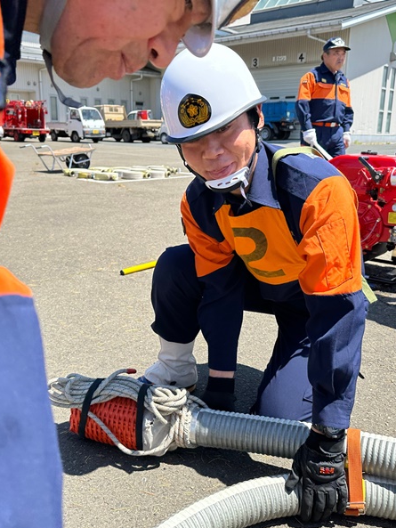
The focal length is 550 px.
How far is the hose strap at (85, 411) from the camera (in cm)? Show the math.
Opposite edges: (93, 379), (87, 439)
Real size ≈ 25.6 cm
Apparent size = √((93 - 87)² + (439 - 379)²) = 60 px
Depth = focal length × real size / apparent size = 550 × 25.6 / 60 = 234.7 cm
